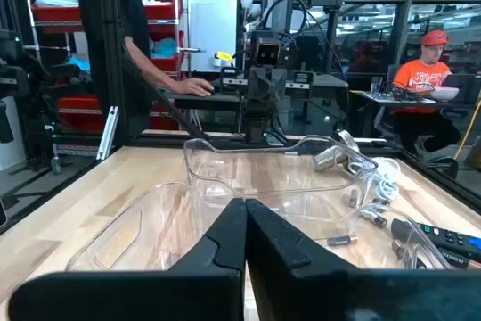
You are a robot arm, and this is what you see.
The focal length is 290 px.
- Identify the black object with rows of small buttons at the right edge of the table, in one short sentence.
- It is a remote control.
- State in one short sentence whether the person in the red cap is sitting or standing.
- The person in the red cap is sitting.
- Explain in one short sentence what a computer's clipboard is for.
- A clipboard temporarily holds copied or cut data so it can be pasted elsewhere.
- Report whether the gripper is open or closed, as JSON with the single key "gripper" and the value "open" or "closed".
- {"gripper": "closed"}
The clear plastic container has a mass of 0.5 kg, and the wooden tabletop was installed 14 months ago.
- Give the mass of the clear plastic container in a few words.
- 0.5 kg
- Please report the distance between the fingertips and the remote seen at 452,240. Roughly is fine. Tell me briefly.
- Roughly 40 centimeters.
